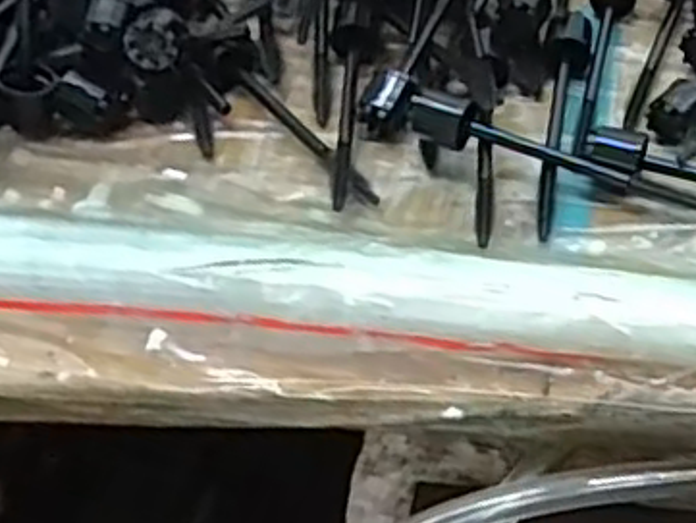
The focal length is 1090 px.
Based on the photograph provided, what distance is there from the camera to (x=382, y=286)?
265 mm

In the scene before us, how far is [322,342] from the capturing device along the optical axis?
0.27 metres

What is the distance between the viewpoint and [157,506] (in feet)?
1.28

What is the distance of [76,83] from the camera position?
0.34m

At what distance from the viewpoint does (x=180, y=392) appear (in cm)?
27.9

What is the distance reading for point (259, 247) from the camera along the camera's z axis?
0.28m

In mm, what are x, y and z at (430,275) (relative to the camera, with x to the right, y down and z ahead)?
(20, 3, 263)

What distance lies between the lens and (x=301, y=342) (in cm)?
27.0

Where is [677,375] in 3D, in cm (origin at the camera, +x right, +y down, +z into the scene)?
(7.5, 2.6, 24.1)

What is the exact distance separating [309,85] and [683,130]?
11.7 cm

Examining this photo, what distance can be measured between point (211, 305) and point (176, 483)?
13.1 cm

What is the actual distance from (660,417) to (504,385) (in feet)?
0.12

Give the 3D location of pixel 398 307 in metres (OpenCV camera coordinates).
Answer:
(0.012, 0.011, 0.263)

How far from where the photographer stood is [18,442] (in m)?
0.43

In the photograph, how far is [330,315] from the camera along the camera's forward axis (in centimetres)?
26.8
